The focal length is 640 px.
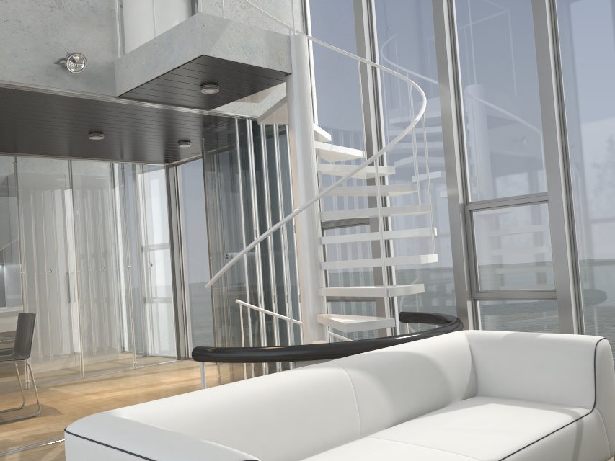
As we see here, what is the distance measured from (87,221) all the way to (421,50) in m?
4.60

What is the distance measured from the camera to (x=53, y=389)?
282 inches

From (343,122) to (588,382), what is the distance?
13.2 feet

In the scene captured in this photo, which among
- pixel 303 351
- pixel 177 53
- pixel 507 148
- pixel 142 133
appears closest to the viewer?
pixel 303 351

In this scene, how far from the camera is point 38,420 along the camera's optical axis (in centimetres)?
562

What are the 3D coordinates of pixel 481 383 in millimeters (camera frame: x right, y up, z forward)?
(1006, -883, 3656)

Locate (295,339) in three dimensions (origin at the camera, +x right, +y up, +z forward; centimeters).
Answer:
(-12, -114, 666)

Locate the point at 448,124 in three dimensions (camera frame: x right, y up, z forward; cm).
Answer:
(123, 93, 555)

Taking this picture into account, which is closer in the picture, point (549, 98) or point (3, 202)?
point (549, 98)

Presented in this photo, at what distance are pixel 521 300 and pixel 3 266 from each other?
18.3ft

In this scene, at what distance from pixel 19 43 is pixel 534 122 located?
4.03 m

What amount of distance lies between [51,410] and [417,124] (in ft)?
14.2

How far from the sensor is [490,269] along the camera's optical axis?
213 inches

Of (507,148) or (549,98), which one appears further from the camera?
(507,148)

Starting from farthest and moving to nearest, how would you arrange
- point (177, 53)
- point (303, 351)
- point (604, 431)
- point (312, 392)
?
point (177, 53), point (303, 351), point (604, 431), point (312, 392)

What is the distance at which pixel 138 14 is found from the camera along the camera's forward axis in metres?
5.65

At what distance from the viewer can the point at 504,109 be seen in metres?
5.29

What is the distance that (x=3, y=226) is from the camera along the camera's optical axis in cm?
729

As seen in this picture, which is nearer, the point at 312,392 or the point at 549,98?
the point at 312,392

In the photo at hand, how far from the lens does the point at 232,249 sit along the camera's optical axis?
20.9 feet

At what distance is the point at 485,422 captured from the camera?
9.87 ft

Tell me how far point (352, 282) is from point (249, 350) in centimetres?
270

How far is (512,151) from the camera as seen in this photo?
5244mm
